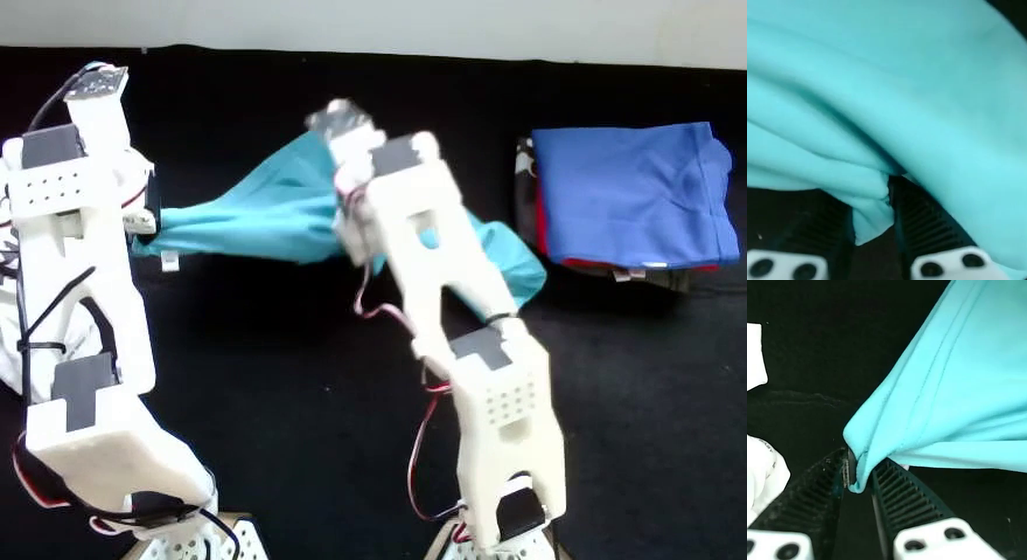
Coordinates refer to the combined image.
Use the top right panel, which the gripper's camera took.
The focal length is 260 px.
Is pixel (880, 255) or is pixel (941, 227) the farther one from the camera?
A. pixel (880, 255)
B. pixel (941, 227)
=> A
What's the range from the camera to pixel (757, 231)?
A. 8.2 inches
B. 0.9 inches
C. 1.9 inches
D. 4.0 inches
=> A
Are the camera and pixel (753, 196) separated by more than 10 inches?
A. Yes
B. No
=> B
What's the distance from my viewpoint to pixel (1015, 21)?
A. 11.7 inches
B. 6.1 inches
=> B
